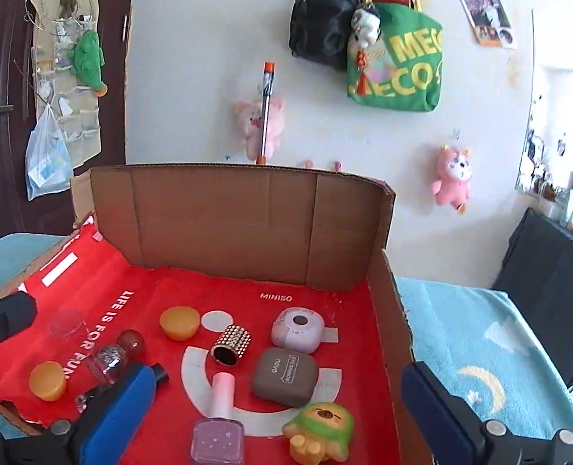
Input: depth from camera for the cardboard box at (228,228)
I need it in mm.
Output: ~328 mm.
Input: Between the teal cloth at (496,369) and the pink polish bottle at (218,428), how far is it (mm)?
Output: ~284 mm.
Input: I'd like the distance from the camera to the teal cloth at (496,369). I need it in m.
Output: ~0.237 m.
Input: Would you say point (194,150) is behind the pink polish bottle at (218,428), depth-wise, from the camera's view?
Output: Yep.
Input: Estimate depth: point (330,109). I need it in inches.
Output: ~41.4 in.
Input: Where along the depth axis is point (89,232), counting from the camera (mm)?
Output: ~325 mm.
